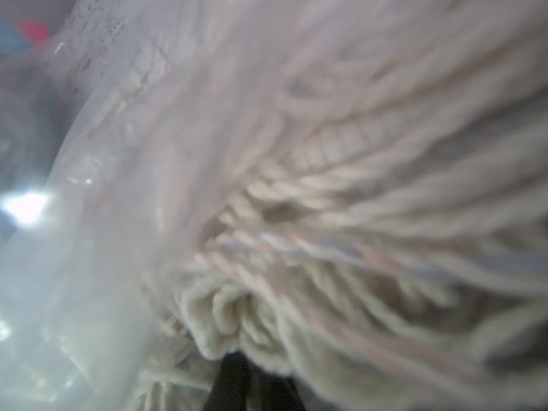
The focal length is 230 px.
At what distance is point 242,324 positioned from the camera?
8.5 cm

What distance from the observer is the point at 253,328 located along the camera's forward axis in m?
0.081

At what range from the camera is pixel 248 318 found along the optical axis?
84 mm

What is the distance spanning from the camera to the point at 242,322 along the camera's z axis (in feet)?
0.280

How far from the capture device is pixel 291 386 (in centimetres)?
6.4

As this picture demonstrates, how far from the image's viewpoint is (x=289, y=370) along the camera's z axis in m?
0.067

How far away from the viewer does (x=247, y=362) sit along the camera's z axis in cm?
7.3
